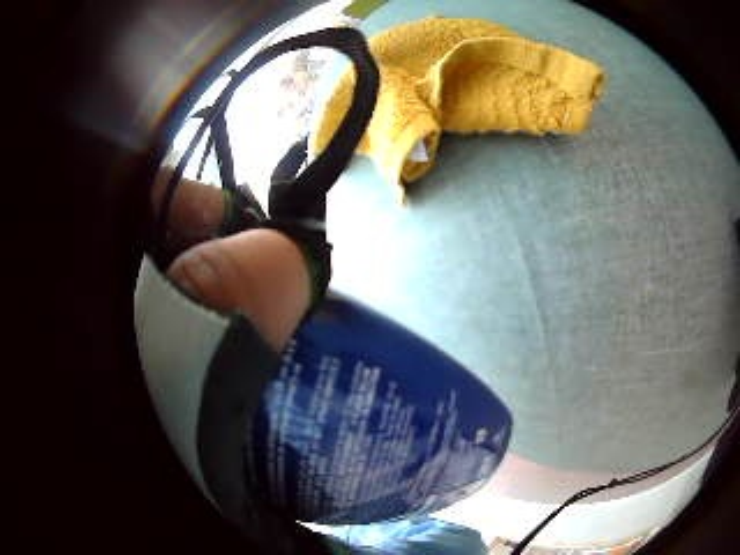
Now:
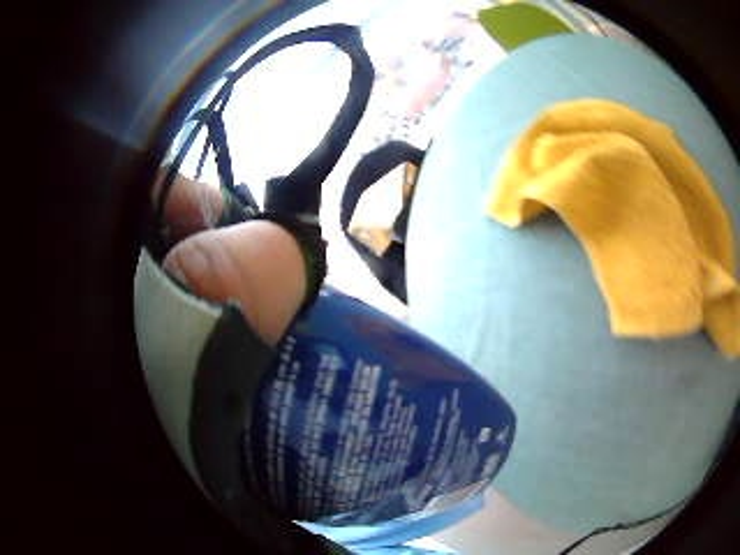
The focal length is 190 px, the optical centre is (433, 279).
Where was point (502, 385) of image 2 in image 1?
[383, 301]
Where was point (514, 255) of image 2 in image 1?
[351, 194]
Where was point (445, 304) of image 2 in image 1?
[342, 256]
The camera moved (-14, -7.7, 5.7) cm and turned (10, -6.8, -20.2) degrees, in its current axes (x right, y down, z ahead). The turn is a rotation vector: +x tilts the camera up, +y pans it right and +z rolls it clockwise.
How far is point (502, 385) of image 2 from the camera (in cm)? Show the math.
In image 1: (383, 301)
Lens distortion: too large to triangulate
Depth by eye: about 20.2 cm
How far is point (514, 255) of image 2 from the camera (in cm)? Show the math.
In image 1: (351, 194)
Lens distortion: too large to triangulate
Depth by eye: about 20.8 cm
